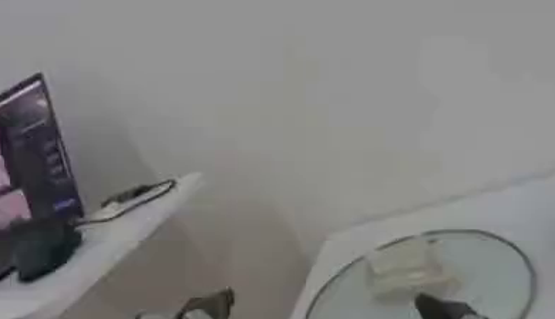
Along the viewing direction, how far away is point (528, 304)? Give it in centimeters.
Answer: 47.1 centimeters.
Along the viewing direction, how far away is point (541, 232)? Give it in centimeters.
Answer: 57.4 centimeters.
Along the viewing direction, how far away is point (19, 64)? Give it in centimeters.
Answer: 95.6 centimeters.
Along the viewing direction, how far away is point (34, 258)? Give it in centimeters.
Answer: 57.5 centimeters.
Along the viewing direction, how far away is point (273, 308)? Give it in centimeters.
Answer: 97.2 centimeters.
